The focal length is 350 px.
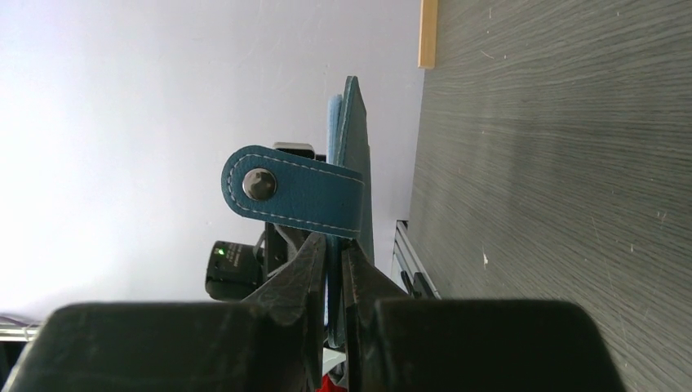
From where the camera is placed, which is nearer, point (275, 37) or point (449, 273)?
point (449, 273)

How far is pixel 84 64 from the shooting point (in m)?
0.632

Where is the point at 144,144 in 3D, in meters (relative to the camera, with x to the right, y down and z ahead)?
(-0.381, -0.109, 0.676)

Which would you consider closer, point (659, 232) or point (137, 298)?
point (659, 232)

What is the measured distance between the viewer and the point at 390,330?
1.28 inches

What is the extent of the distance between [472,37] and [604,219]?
0.276 metres

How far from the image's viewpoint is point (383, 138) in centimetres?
69.3

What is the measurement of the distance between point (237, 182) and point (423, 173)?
0.495 metres

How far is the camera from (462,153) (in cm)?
41.1

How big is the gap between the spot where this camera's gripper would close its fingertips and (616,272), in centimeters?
15.3

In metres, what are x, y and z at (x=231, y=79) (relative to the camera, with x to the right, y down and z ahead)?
(-0.204, -0.224, 0.652)

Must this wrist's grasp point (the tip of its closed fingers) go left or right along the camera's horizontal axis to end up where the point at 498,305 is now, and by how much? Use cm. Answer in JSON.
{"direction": "right", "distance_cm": 1.8}

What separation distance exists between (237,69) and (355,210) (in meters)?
0.621

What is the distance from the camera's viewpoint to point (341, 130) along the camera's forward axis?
134mm

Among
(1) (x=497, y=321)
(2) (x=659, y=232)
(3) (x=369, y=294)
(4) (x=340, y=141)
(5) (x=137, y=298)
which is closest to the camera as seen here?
(1) (x=497, y=321)

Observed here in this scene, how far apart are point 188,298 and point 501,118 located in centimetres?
71.5

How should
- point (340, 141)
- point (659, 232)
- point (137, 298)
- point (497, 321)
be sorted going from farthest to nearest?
point (137, 298)
point (659, 232)
point (340, 141)
point (497, 321)

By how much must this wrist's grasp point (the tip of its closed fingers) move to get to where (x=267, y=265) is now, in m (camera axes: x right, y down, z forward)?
(-0.058, 0.034, 0.138)

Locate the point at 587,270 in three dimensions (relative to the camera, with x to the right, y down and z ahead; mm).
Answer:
(144, 41, 205)

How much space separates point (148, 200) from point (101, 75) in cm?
24.3

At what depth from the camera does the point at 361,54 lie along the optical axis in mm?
646

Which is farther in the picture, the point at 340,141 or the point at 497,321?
the point at 340,141

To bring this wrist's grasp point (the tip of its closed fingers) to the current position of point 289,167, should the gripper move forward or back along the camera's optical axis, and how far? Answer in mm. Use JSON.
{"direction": "back", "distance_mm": 43}

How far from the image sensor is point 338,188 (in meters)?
0.111

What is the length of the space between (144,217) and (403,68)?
0.590 metres

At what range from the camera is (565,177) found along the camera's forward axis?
22.8cm

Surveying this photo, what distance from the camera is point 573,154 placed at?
0.221m
